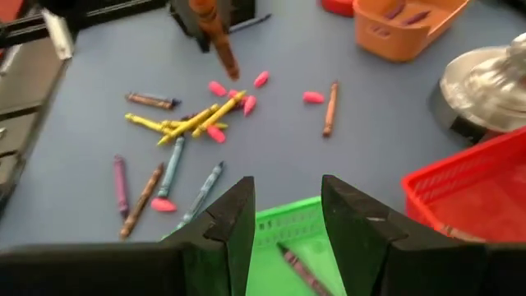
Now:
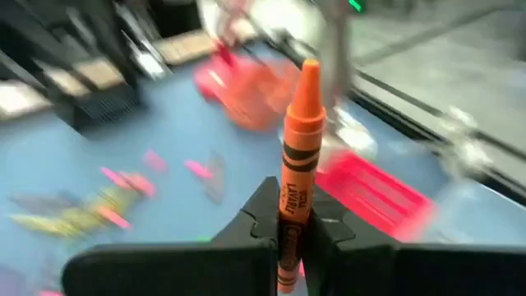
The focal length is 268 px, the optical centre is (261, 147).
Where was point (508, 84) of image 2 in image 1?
out of view
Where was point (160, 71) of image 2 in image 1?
out of view
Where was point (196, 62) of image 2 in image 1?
out of view
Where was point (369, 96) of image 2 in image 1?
out of view
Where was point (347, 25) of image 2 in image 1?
out of view
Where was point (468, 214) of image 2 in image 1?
out of view
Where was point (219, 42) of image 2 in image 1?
out of view
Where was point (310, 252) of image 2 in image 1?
on the gripper
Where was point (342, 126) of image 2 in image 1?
out of view
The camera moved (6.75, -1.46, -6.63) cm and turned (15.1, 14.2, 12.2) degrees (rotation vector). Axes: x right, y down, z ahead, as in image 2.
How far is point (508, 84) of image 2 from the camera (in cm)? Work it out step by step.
In image 1: out of view, so can't triangulate
Depth: about 174.2 cm
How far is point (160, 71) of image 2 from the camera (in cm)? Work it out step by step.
In image 1: out of view, so can't triangulate
Depth: about 67.2 cm
